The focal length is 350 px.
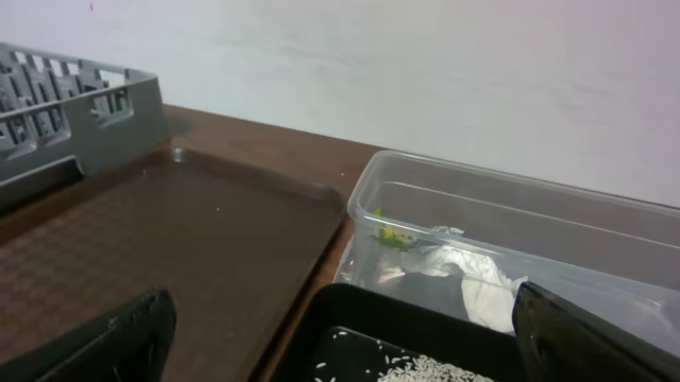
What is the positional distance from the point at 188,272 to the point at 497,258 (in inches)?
10.65

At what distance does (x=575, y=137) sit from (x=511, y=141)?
89 mm

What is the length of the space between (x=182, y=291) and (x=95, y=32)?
646 millimetres

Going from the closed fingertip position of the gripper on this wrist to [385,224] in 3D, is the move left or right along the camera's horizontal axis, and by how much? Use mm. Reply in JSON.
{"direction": "right", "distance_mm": 36}

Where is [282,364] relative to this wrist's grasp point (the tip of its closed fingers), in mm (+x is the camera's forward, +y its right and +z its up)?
(140, -37, -85)

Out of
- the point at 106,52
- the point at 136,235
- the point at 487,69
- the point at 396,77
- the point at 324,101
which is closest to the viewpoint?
the point at 136,235

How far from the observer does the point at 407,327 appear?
26.5cm

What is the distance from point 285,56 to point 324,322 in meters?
0.47

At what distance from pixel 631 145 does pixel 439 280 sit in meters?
0.43

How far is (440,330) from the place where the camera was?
256mm

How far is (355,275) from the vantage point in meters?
0.31

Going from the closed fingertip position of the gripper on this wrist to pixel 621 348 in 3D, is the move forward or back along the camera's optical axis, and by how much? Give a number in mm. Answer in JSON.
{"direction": "back", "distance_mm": 33}

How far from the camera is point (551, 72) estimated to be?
492 mm

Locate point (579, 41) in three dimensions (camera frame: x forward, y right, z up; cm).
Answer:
(46.6, 33.2, 20.2)

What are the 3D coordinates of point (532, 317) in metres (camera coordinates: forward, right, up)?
(0.084, 0.048, -0.031)

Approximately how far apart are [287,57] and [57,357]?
58.9 centimetres

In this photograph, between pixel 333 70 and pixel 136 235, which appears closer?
pixel 136 235

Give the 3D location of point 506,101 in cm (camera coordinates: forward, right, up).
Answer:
(52.6, 26.0, 13.6)

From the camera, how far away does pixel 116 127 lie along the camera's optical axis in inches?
18.50

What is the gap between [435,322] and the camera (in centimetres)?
25.6

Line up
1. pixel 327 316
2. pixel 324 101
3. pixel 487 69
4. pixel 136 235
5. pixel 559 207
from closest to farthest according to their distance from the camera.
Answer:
pixel 327 316, pixel 559 207, pixel 136 235, pixel 487 69, pixel 324 101

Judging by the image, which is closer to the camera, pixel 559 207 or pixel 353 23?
pixel 559 207

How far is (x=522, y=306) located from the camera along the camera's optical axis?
0.09 metres

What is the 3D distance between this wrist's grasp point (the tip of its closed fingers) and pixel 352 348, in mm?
197

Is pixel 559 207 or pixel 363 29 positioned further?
pixel 363 29

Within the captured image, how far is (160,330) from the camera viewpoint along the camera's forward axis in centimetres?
9.2

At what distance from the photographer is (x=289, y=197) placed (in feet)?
1.47
